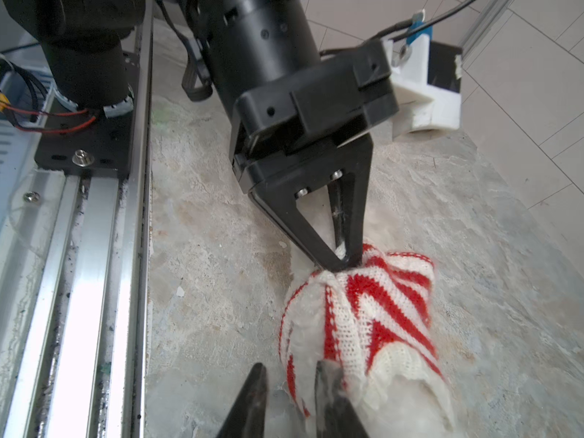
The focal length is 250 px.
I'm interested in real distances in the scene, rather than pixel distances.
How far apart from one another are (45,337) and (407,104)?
0.28 meters

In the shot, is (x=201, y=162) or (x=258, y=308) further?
(x=201, y=162)

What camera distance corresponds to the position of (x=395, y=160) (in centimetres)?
45.5

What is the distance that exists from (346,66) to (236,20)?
2.16 inches

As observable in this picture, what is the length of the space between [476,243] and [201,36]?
1.494 ft

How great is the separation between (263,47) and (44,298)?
0.21 m

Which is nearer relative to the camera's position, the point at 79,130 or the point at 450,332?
the point at 79,130

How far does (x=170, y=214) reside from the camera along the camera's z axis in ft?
0.79

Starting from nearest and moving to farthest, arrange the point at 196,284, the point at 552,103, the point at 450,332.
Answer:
1. the point at 196,284
2. the point at 450,332
3. the point at 552,103

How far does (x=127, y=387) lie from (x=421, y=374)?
18.4cm

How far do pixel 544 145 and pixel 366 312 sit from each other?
0.68 meters

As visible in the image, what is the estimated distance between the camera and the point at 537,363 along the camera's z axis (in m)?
0.31

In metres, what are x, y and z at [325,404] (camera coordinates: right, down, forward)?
(0.010, 0.051, 0.070)

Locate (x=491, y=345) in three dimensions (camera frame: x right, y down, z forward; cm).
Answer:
(24.1, 14.4, 29.6)

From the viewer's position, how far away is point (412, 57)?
152 millimetres

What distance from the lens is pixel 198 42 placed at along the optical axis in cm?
12.8

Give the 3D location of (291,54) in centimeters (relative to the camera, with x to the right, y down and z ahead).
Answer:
(-0.1, -6.9, 11.6)

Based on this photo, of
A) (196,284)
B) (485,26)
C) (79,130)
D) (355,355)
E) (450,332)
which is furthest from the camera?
(485,26)

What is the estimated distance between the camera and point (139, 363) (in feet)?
0.56

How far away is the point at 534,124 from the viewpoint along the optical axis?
56.5 centimetres

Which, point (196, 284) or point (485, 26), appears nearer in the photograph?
point (196, 284)

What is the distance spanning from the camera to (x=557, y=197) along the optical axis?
526mm

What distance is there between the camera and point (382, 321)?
125mm
